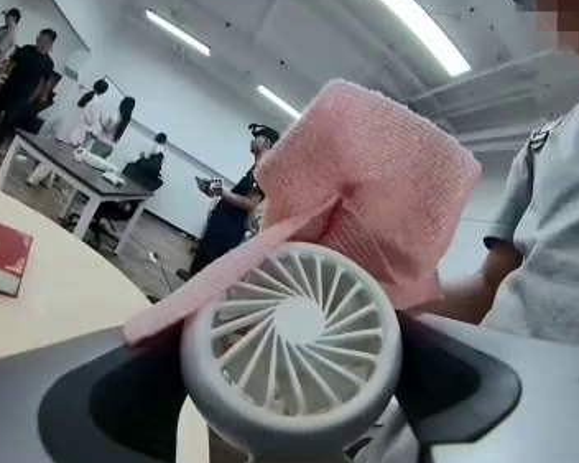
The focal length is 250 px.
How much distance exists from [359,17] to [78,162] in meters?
3.030

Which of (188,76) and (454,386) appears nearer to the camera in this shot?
(454,386)

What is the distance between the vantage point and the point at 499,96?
177.1 centimetres

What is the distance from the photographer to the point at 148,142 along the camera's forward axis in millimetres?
4019

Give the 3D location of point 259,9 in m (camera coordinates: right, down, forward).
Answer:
(-0.404, -2.905, 2.479)

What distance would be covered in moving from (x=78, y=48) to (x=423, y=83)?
19.340 feet

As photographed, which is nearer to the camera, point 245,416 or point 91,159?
point 245,416

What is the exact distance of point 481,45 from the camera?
65.55 inches

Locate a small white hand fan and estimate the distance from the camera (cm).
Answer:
(291,335), 9.3 cm

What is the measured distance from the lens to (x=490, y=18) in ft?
4.488

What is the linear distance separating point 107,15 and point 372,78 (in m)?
4.823

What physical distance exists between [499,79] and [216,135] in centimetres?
441.6

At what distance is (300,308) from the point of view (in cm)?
9.9

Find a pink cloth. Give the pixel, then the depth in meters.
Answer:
(367, 187), 0.091 meters

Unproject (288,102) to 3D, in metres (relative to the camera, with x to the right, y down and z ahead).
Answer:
(-0.011, -1.958, 3.468)

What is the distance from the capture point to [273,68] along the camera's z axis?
356.8 cm

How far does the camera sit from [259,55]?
3390 mm

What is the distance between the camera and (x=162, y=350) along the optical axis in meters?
0.082

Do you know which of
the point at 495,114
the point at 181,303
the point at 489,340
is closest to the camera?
the point at 489,340
